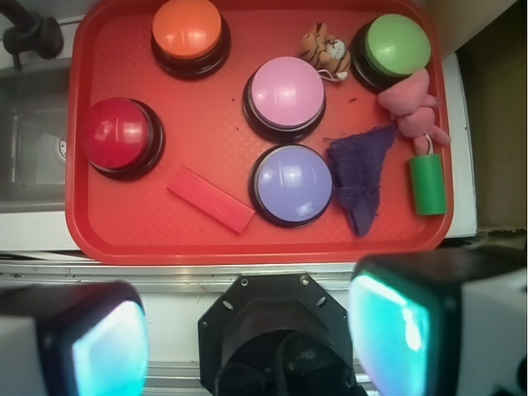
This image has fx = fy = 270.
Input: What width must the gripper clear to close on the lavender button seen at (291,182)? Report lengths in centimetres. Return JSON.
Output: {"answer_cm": 7.6}
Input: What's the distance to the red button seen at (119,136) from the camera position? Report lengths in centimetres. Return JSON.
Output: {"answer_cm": 25.5}
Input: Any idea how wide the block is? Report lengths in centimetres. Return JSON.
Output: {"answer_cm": 2.7}
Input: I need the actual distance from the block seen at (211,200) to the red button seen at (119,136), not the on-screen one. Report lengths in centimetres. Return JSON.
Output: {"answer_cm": 10.7}
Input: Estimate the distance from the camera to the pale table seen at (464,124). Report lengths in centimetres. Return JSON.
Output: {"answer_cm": 29.1}
